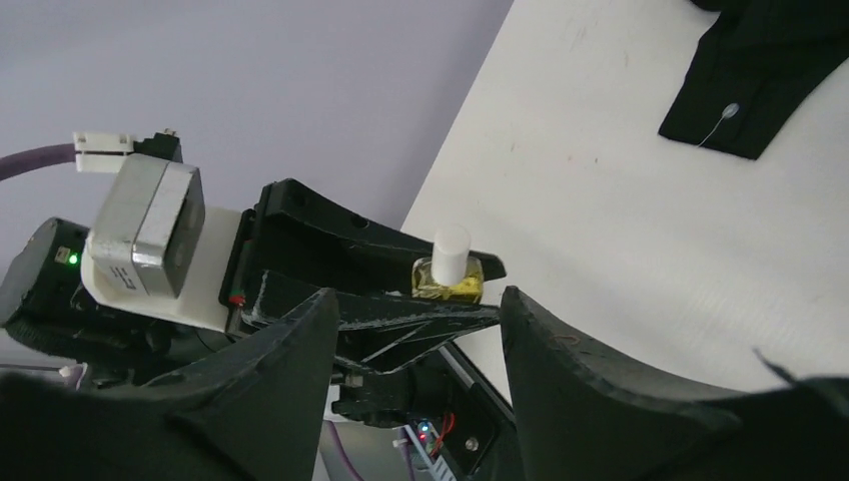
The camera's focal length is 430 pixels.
In 'from the camera, the bottle located at (447, 273) is on the ___ of the black sleeve located at (773, 45)', which option is correct, right or left? Answer: Left
If the column index for the black sleeve located at (773, 45) were accidentally copied from the white round brush cap located at (452, 241), would it be too small or too large, with columns numbered left to right? Answer: Too small
Towing the black sleeve located at (773, 45) and the white round brush cap located at (452, 241) away from the lens together, is the black sleeve located at (773, 45) the trailing one? Answer: No
Suppose scene points in front of the lens get negative z values. Which object's z is the maximum of the two, the bottle located at (447, 273) or the black sleeve located at (773, 45)? Answer: The bottle
